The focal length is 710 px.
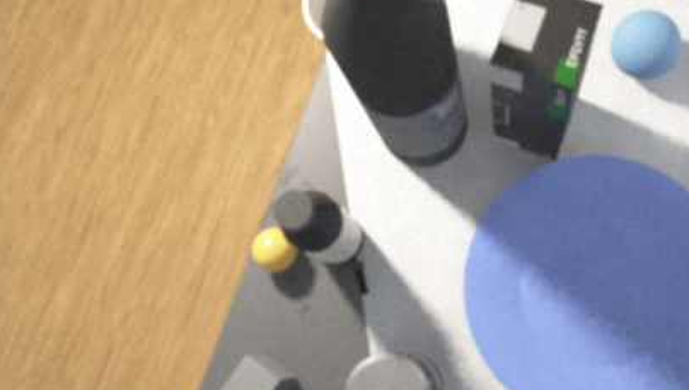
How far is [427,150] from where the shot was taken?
2.086ft

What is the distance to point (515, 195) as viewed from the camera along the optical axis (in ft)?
2.136

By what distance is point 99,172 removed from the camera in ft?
5.335

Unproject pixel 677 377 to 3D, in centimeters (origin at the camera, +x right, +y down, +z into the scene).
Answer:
(29.0, 16.0, 58.8)

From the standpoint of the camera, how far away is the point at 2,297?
1610 millimetres

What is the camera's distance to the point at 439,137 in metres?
0.611

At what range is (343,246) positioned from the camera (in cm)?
62.9

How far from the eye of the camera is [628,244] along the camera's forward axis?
0.628m

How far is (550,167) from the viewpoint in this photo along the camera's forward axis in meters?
0.648

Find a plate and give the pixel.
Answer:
(601, 293)

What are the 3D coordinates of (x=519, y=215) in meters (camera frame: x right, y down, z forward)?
(0.164, 0.020, 0.649)
